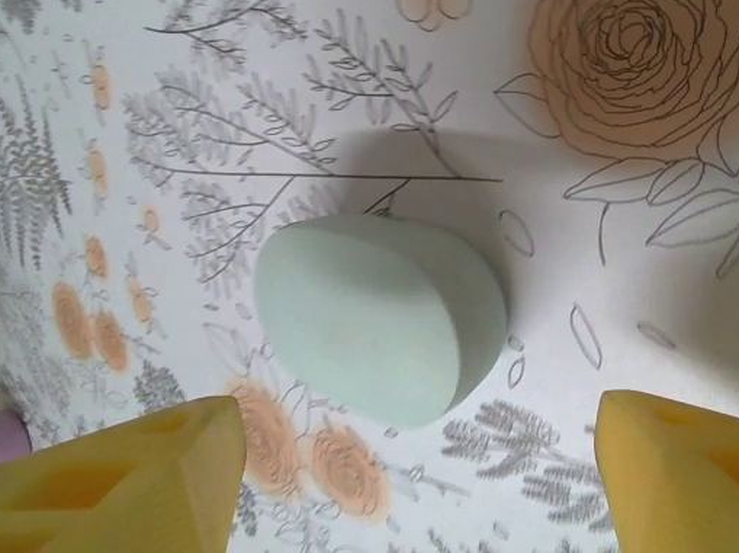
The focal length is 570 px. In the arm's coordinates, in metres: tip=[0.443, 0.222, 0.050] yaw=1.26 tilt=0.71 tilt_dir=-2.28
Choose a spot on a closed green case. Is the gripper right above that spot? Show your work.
Closed green case: at (381, 318)
Spot straight below the gripper: (475, 380)
Offset right in the image ≈ -0.017 m
Offset up in the image ≈ 0.010 m
Image right, in the arm's axes = (cos(yaw), sin(yaw)) = (cos(1.26), sin(1.26)) = (0.306, 0.952)
Image up, in the arm's axes = (-sin(yaw), cos(yaw)) = (-0.952, 0.306)
Move = offset right * image right + offset up * image up = -0.017 * (0.306, 0.952) + 0.010 * (-0.952, 0.306) = (-0.015, -0.013) m
Goal = tip + move = (0.443, 0.222) + (-0.015, -0.013) = (0.428, 0.209) m
Distance to move = sqrt((-0.015)^2 + (-0.013)^2) = 0.01985 m
Lined up (within 0.02 m)? 0.01985 < 0.02, so yes
